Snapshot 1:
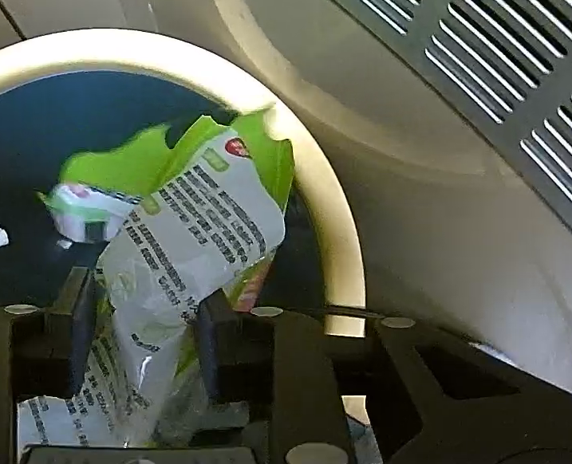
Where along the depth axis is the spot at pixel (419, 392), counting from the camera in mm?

81

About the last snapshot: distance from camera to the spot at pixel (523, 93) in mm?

150

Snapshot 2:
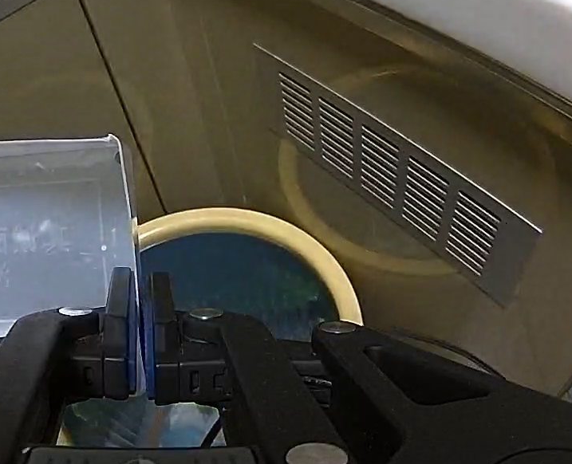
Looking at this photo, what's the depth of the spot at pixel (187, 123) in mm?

598

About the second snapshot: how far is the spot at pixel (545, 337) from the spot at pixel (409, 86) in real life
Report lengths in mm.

182

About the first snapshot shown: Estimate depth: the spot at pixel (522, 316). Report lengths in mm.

248

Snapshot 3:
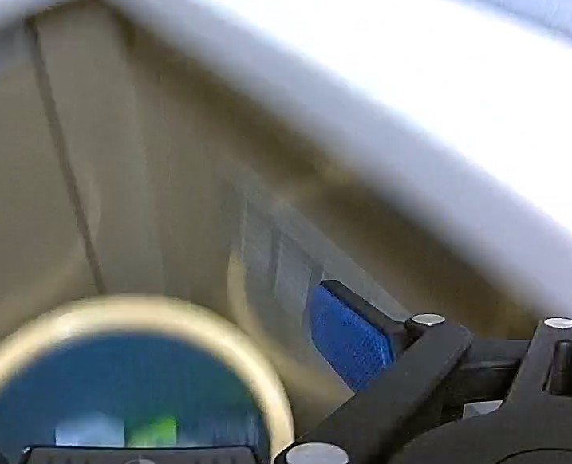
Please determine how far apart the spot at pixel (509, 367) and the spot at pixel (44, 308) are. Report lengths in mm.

534

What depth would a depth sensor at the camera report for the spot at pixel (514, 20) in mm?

256

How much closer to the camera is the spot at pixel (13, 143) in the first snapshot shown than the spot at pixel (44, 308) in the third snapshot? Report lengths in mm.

238

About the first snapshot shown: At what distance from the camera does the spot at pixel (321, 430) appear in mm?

73

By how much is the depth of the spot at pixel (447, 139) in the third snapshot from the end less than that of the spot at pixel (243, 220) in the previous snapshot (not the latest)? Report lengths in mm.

374

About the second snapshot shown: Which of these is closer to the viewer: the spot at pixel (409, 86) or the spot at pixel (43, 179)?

spot at pixel (43, 179)

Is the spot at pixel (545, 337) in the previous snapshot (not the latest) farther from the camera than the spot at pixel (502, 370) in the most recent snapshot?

yes

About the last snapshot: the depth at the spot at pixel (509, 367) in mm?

93

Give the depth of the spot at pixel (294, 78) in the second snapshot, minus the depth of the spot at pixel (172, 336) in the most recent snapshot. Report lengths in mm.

-141

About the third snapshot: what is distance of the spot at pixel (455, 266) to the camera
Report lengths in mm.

265

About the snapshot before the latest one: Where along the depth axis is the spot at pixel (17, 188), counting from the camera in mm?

145

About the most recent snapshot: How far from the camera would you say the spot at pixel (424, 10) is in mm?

259

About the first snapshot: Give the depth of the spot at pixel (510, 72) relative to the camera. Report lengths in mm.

148

